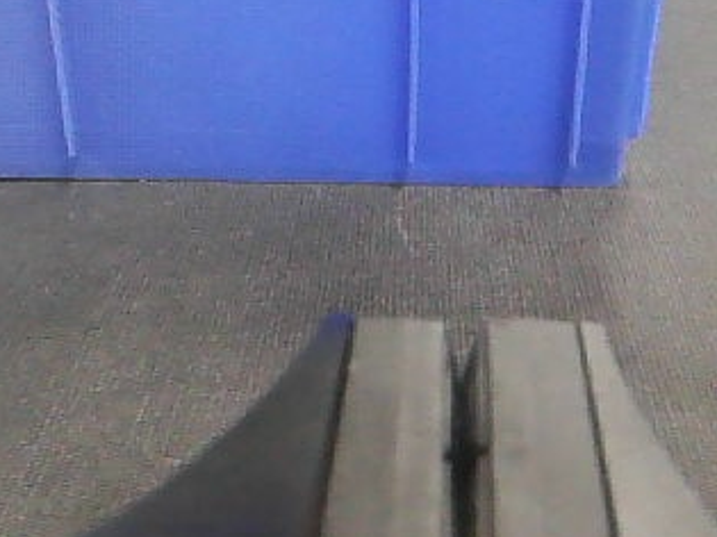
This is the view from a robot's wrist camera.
The real-world distance between the surface at (58, 23) and the surface at (504, 155) is approximately 7.2 in.
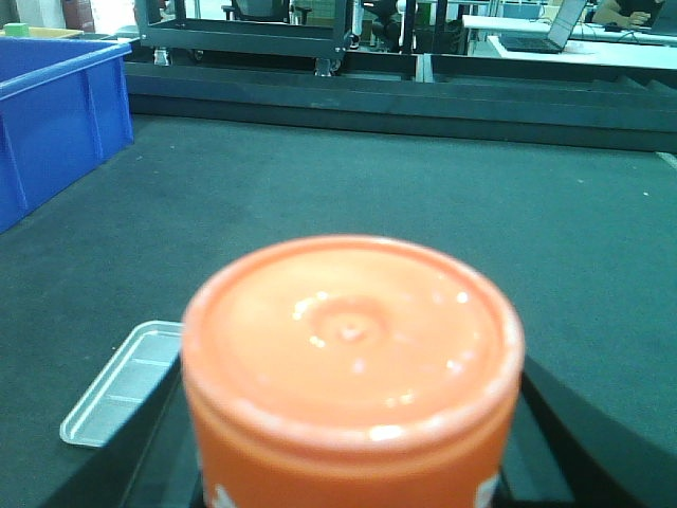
The real-world distance between the surface at (330, 165) and the orange capacitor near (350, 340) is approximately 33.1 in.
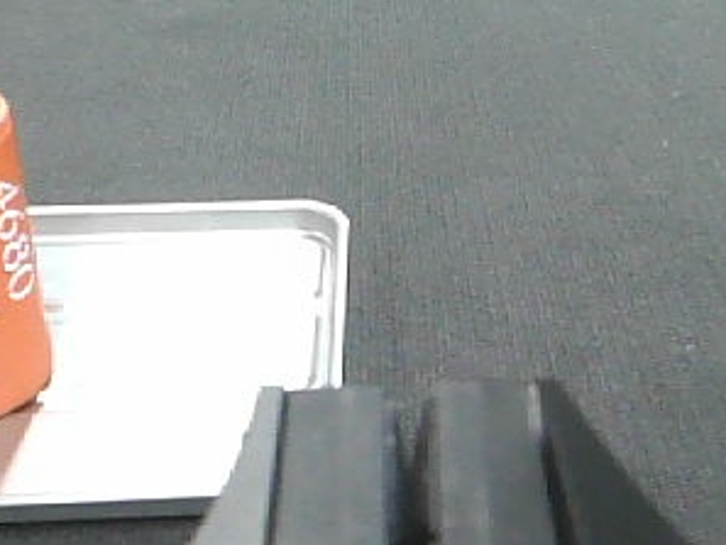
The real-world distance between the surface at (30, 162) and the surface at (174, 194) is approximately 2.6 in.
